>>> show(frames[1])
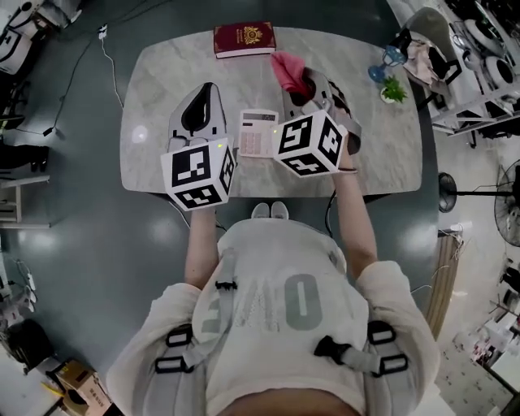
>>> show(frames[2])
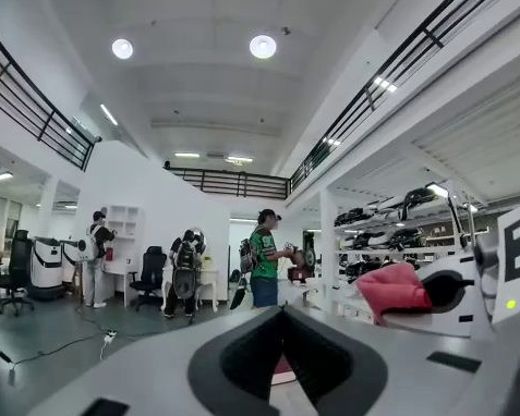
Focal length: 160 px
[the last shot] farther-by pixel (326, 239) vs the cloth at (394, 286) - 2.73 metres
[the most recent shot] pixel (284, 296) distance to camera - 1.76 metres
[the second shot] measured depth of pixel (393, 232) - 1.63 metres
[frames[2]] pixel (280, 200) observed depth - 5.73 metres
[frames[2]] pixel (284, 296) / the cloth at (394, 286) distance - 1.92 metres
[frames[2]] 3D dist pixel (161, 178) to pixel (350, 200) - 4.47 metres
